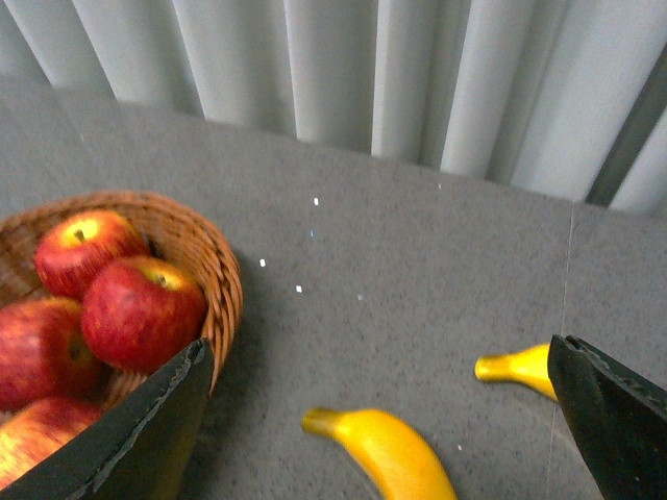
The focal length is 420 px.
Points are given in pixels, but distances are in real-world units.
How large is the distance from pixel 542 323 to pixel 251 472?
9.33 inches

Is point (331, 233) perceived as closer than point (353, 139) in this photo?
Yes

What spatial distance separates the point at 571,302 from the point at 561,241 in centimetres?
7.3

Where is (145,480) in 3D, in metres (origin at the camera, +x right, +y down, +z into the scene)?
(-0.033, 0.039, 0.071)

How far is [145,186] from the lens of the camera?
46.7 centimetres

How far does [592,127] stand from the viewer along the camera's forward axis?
37.5cm

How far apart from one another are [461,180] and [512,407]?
0.256 meters

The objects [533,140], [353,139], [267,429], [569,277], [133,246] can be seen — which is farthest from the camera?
[353,139]

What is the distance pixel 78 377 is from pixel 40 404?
3.7cm

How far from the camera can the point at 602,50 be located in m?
0.337

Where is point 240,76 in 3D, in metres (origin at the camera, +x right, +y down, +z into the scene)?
(-0.116, -0.220, 0.508)

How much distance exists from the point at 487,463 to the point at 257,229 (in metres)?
0.277

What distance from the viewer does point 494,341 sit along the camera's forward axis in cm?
31.1

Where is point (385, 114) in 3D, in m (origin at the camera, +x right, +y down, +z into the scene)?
(0.055, -0.153, 0.448)

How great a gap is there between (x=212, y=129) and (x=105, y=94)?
0.221 m

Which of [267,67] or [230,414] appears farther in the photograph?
[267,67]

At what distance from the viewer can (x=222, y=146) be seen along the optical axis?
0.518m

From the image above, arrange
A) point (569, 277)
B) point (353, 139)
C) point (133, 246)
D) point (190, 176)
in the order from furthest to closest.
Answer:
1. point (353, 139)
2. point (190, 176)
3. point (569, 277)
4. point (133, 246)

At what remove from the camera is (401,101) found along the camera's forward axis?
0.438 metres

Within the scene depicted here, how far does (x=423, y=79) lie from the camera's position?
42.5 cm

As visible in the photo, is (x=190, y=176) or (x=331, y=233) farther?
(x=190, y=176)

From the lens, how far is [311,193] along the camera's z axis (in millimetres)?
447

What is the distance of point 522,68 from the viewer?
393 mm
